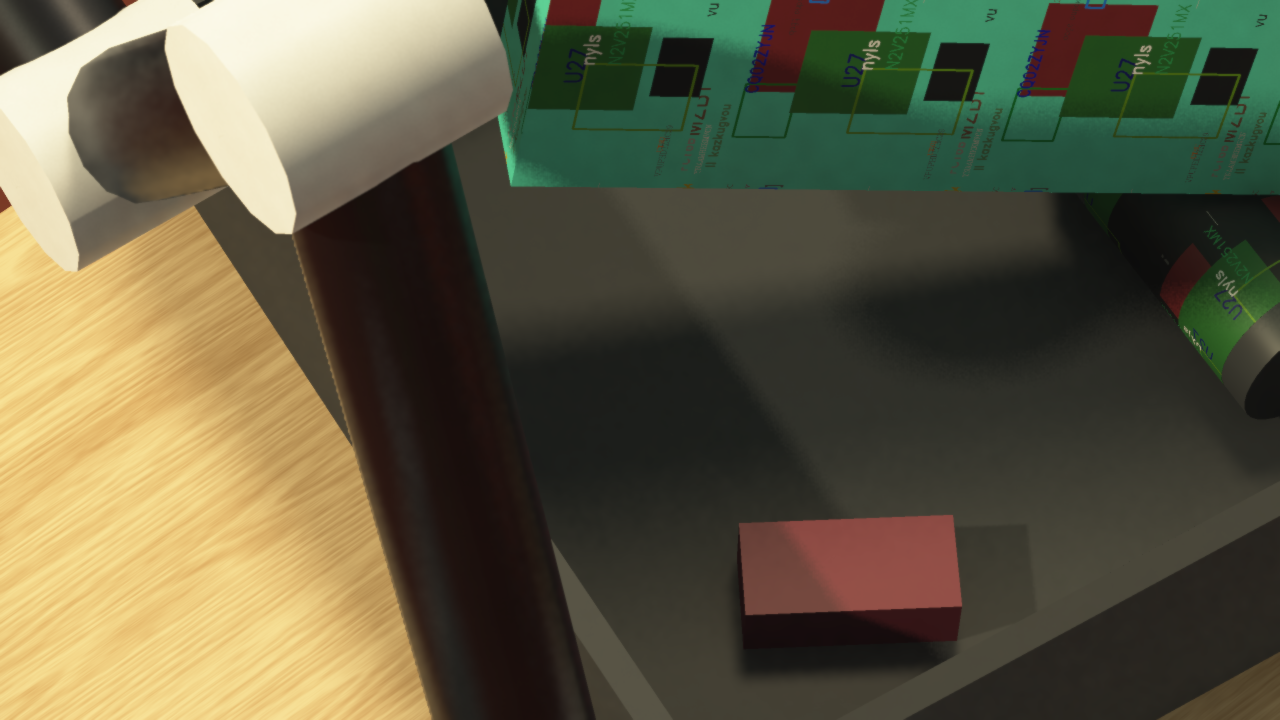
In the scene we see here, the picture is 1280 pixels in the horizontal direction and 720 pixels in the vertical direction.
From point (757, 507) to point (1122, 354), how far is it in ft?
0.521

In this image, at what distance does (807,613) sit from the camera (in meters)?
1.692

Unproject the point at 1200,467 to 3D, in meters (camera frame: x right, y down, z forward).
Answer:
(0.215, 0.041, 1.757)

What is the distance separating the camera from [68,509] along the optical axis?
5.727ft

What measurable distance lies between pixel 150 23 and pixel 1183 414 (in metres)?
0.497

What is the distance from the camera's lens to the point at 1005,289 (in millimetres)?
1798

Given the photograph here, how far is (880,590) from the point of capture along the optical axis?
5.567ft

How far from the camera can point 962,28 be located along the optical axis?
1647 mm

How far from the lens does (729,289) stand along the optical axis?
179.7 cm

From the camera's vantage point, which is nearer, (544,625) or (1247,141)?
(544,625)

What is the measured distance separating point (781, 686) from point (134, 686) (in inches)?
9.47

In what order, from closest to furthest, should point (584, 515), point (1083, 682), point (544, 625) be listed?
point (544, 625), point (1083, 682), point (584, 515)

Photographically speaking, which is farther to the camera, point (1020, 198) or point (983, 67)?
point (1020, 198)

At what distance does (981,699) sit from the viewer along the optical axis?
5.226 ft

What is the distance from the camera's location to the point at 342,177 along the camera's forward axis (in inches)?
49.29

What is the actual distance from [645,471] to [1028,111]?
20.6 cm

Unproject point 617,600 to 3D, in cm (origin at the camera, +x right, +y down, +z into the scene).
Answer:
(-0.8, 9.0, 172.4)
